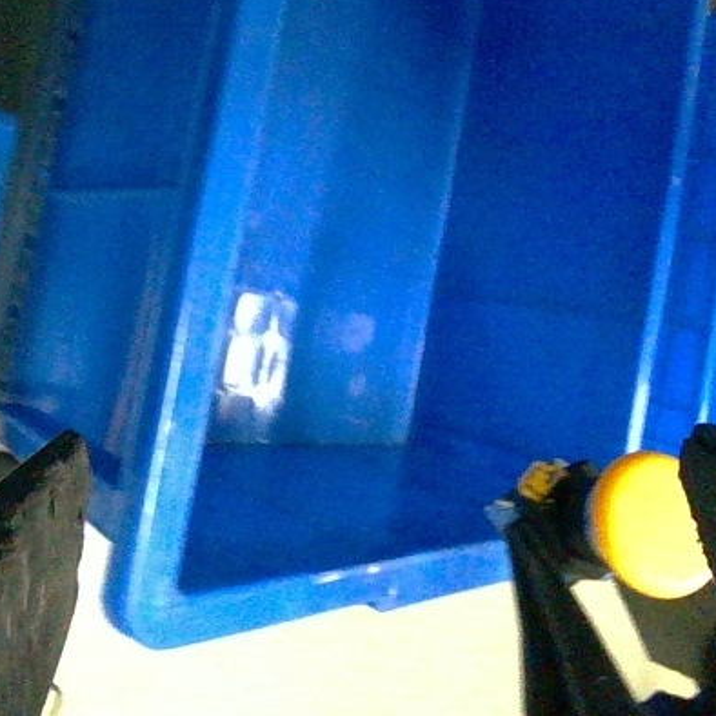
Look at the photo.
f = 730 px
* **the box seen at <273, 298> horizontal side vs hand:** left
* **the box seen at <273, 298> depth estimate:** 0.46m
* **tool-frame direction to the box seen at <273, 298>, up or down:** down
